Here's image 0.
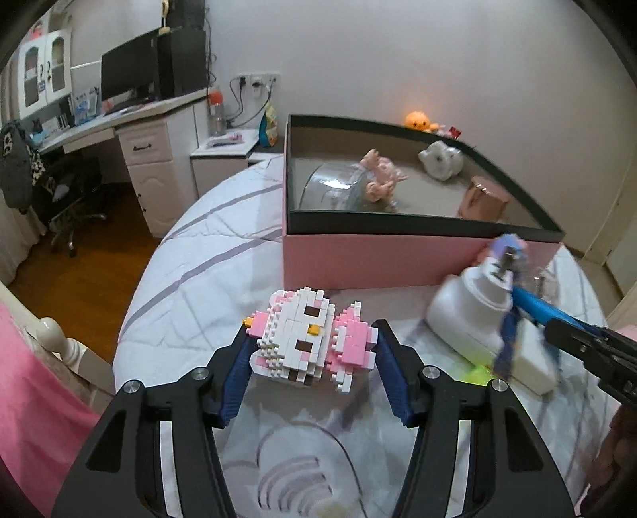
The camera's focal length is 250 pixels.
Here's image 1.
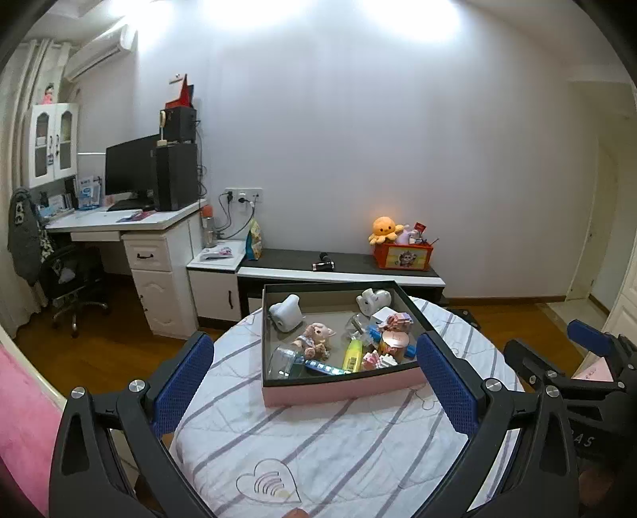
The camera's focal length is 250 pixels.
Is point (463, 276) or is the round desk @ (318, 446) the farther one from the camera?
point (463, 276)
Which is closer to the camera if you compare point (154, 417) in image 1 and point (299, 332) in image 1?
point (154, 417) in image 1
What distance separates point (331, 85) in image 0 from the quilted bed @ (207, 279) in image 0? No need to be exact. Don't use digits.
fifty-two inches
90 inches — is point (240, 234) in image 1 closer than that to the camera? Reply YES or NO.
YES
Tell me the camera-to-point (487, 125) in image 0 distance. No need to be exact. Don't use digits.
forty-one inches
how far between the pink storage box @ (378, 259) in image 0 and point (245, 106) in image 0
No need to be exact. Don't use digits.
fifty-five inches
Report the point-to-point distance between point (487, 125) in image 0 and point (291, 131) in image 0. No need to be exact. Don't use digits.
fifty-eight inches
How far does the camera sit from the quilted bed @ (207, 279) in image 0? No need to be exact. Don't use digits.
six inches
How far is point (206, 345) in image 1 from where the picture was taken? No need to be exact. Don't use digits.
four inches
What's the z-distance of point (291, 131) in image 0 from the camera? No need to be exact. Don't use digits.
eleven inches
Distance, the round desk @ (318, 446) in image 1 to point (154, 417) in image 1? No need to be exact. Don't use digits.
ten inches
